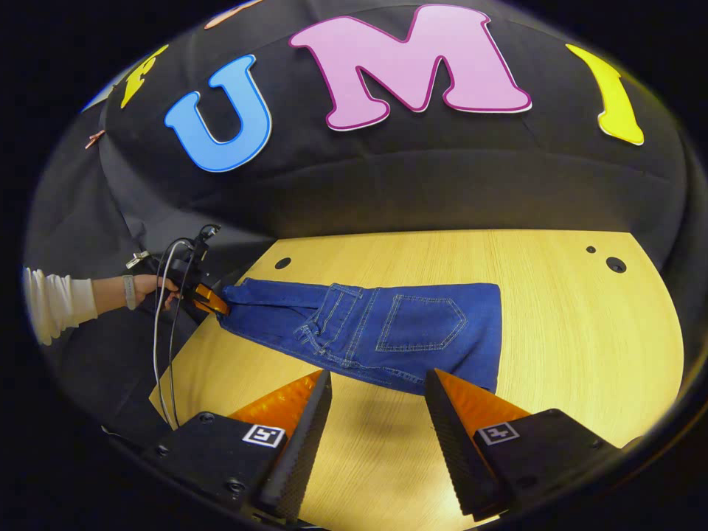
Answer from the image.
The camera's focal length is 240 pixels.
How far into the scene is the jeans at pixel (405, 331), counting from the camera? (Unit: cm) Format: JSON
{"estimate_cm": 34.5}

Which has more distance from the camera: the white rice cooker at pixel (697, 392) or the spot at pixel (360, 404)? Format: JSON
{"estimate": null}

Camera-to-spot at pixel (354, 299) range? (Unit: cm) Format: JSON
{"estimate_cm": 44.8}

